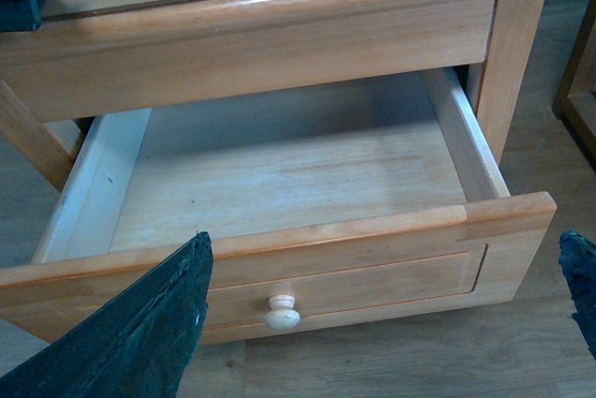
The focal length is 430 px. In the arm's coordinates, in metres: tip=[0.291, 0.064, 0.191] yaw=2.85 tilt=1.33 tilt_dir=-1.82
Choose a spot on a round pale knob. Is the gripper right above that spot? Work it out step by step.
Round pale knob: pixel (282, 319)
Spot straight below the gripper: (387, 322)
Gap right in the image ≈ -0.076 m
Gap up in the image ≈ 0.072 m
Image right, in the arm's axes = (cos(yaw), sin(yaw)) = (cos(2.85), sin(2.85)) = (-0.958, 0.287)
Image up, in the arm's axes = (-sin(yaw), cos(yaw)) = (-0.287, -0.958)
Move = gap right × image right + gap up × image up = -0.076 × (-0.958, 0.287) + 0.072 × (-0.287, -0.958) = (0.052, -0.091) m
New position = tip + move = (0.291, 0.064) + (0.052, -0.091) = (0.343, -0.027) m
Distance to move = √(0.052² + (-0.091)²) = 0.105 m
Lined up (within 0.02 m)? 0.105 ≥ 0.02, so no
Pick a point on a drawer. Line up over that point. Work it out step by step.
Drawer: pixel (354, 197)
Spot straight below the gripper: (387, 322)
Gap right in the image ≈ -0.030 m
Gap up in the image ≈ 0.205 m
Image right, in the arm's axes = (cos(yaw), sin(yaw)) = (cos(2.85), sin(2.85)) = (-0.958, 0.287)
Image up, in the arm's axes = (-sin(yaw), cos(yaw)) = (-0.287, -0.958)
Move = gap right × image right + gap up × image up = -0.030 × (-0.958, 0.287) + 0.205 × (-0.287, -0.958) = (-0.030, -0.205) m
New position = tip + move = (0.291, 0.064) + (-0.030, -0.205) = (0.261, -0.141) m
Distance to move = √((-0.030)² + (-0.205)²) = 0.207 m
Already lined up (within 0.02 m)? 0.207 ≥ 0.02, so no
